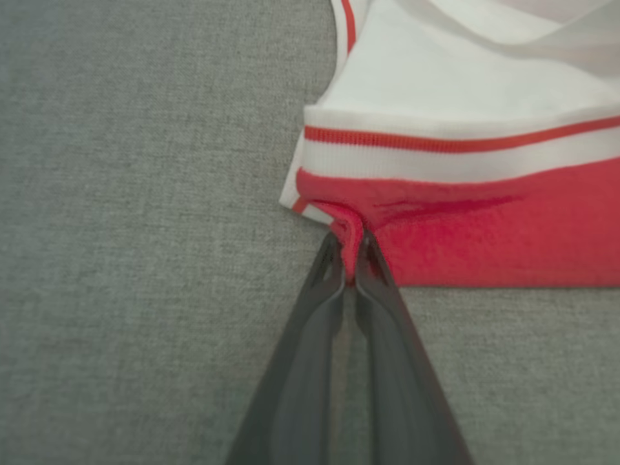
Looking at this photo, what's the depth of pixel (564, 191)? (Unit: centimeters) Reply in plain English. About 9.8 cm from the camera.
depth of pixel (464, 321)
(Unit: centimeters) Reply in plain English. Approximately 8.8 cm.
distance camera pixel (485, 301)
(Unit: centimeters) Reply in plain English. It's about 9.0 cm away.
Depth estimate for pixel (321, 166), please. (Unit: centimeters) Reply in plain English. It's roughly 9.2 cm from the lens.
Let me check the distance from pixel (485, 301) to pixel (520, 205). (Unit: centimeters) Reply in plain English. They're about 3.5 cm apart.
Find the distance between pixel (464, 321) and pixel (283, 240). (Unit: centimeters) Reply in plain English. The distance is about 5.8 cm.
